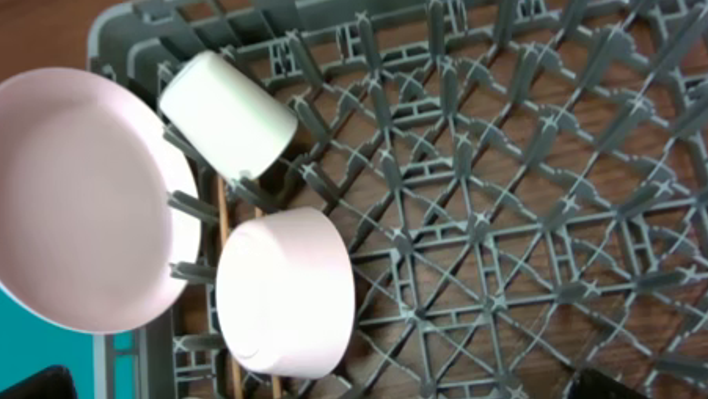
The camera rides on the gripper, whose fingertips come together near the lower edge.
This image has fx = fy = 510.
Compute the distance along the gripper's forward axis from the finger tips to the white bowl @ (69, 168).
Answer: Roughly 268 mm.
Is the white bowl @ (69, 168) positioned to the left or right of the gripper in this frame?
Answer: The answer is left.
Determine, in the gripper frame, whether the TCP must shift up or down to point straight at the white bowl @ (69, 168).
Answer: Move the gripper down.
